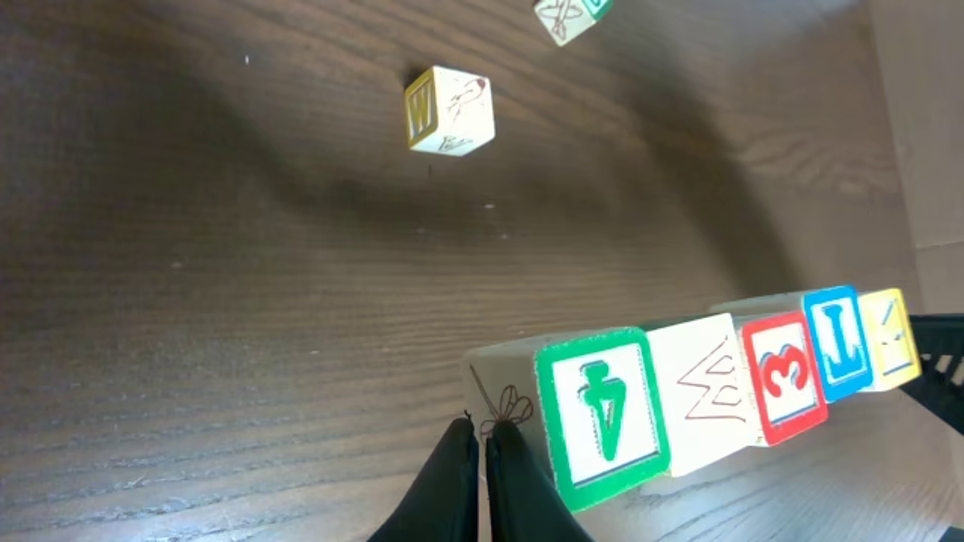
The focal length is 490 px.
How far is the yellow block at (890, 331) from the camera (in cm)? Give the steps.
True size: about 3.3 cm
Edges: (889, 290), (892, 387)
Size in the image = sqrt((892 - 889)^2 + (387 - 290)^2) = 97 px
Depth = focal length * true size / size in the image = 490 * 3.3 / 97 = 16.7 cm
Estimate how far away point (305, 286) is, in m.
0.201
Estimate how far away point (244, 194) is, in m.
0.191
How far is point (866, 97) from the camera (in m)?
0.711
